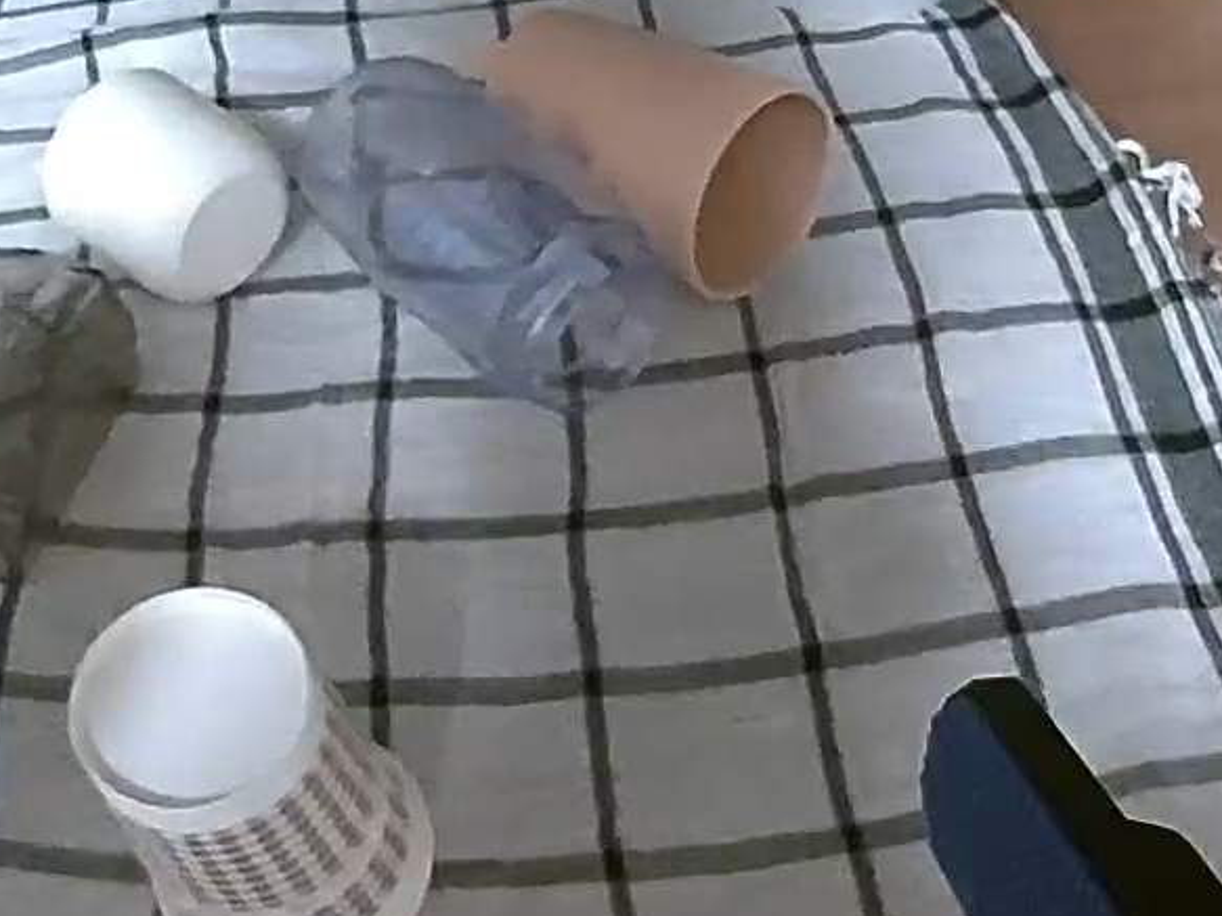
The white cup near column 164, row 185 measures 8.5 cm across.
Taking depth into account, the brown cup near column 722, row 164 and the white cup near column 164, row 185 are 18.5 cm apart.
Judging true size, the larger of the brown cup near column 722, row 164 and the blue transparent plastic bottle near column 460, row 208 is the blue transparent plastic bottle.
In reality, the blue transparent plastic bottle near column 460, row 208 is 6.7 cm wide.
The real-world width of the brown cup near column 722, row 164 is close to 5.6 cm.
